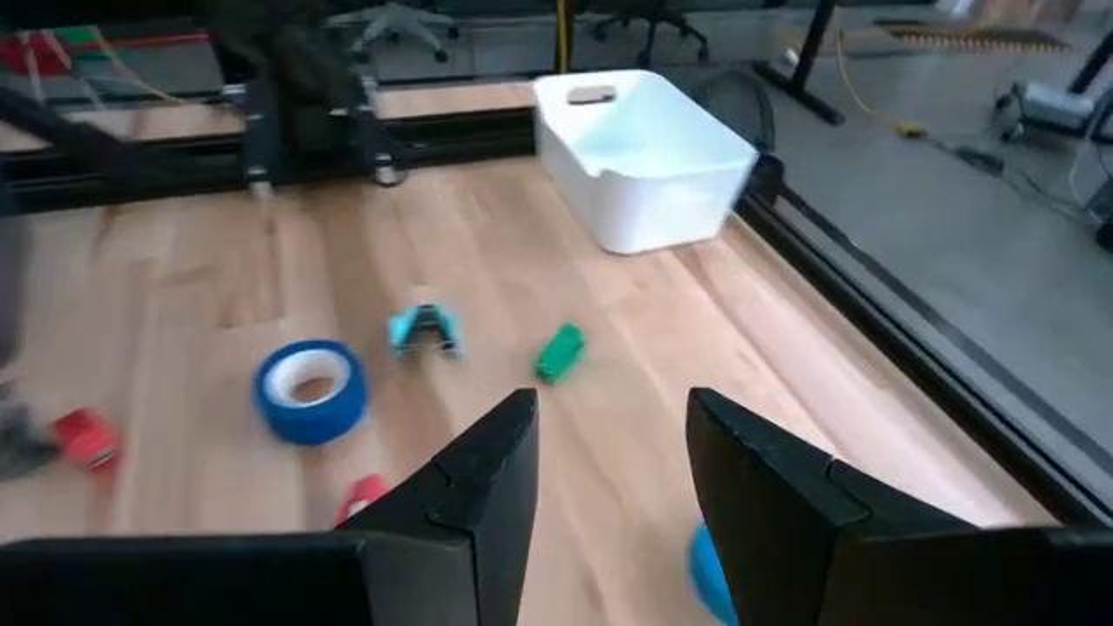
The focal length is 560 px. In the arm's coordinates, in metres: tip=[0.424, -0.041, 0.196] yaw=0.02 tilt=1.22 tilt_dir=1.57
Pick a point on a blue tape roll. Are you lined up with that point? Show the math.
Blue tape roll: at (310, 423)
Going straight down, the gripper lands: below the image
Error right in the image ≈ -0.146 m
Error up in the image ≈ 0.127 m
Image right, in the arm's axes = (cos(yaw), sin(yaw)) = (cos(0.02), sin(0.02)) = (1.000, 0.020)
Image up, in the arm's axes = (-sin(yaw), cos(yaw)) = (-0.020, 1.000)
Move = error right × image right + error up × image up = -0.146 × (1.000, 0.020) + 0.127 × (-0.020, 1.000) = (-0.149, 0.124) m
Target = tip + move = (0.424, -0.041) + (-0.149, 0.124) = (0.275, 0.083) m
Length of the move = √((-0.149)² + 0.124²) = 0.194 m
Lined up (within 0.02 m)? 0.194 ≥ 0.02, so no
